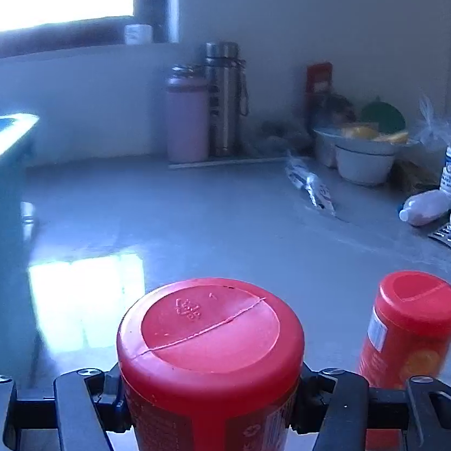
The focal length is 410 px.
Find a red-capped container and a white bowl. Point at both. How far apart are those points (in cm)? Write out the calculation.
Red-capped container: at (210, 352), depth ≈ 9.6 cm
White bowl: at (363, 169), depth ≈ 64.8 cm
Offset in the image plane ≈ 29.9 cm
Depth offset = 64.8 − 9.6 = 55.2 cm
Distance = √(offset in the image plane² + depth offset²) = √(29.9² + 55.2²) = 62.8 cm
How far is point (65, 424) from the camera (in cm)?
7.6
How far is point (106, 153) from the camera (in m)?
0.81
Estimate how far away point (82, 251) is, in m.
0.44
